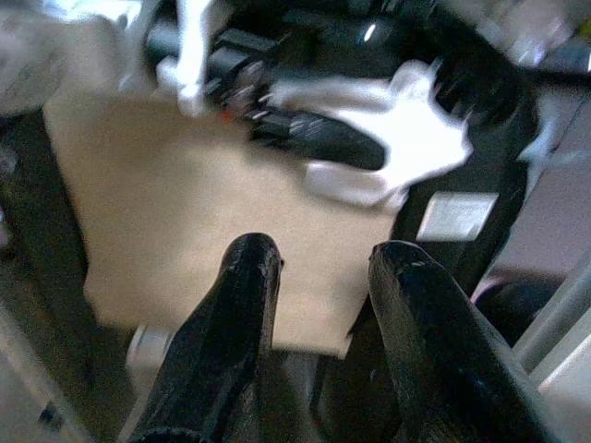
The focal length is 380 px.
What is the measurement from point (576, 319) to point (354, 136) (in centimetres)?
30.0

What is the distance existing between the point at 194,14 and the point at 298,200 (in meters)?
0.188

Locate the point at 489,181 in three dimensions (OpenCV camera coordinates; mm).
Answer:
(180, -35, 335)

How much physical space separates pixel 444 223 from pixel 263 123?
209 millimetres

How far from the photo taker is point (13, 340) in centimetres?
53.4

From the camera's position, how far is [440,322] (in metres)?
0.065

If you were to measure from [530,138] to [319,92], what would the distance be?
0.199m

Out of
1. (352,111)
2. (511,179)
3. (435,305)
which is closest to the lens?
(435,305)

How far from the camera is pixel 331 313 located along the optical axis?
0.412m

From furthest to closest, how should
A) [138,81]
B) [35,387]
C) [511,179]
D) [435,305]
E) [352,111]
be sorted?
[35,387] > [511,179] > [352,111] > [138,81] > [435,305]

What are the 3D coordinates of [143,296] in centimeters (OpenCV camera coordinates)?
(-17.2, 9.0, 42.9)

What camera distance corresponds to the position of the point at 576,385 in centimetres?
36.7

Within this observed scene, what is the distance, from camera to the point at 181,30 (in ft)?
0.625

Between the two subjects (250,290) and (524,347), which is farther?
(524,347)

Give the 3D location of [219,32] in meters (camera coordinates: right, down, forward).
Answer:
(-0.038, -0.098, 0.193)

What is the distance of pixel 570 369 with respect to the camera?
14.65 inches

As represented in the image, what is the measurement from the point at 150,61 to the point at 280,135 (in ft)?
0.302

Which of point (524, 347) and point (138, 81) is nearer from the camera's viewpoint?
point (138, 81)

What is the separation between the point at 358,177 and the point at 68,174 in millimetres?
284

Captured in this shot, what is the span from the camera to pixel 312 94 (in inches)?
10.34

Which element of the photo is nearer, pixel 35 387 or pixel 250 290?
pixel 250 290

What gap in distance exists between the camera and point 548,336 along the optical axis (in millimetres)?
384

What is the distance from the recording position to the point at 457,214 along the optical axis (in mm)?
351
